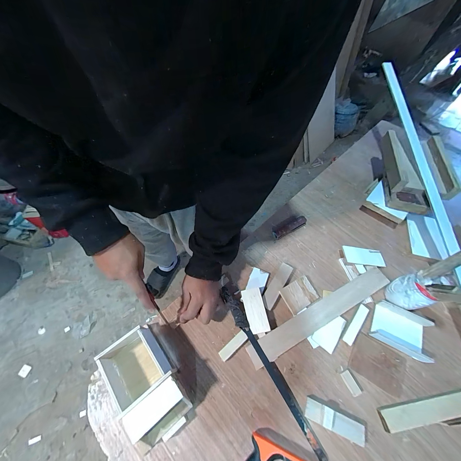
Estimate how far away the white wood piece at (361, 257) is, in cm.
49.8
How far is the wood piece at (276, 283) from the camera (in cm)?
46.9
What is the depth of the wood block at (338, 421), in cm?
34.9
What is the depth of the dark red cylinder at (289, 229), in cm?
54.4
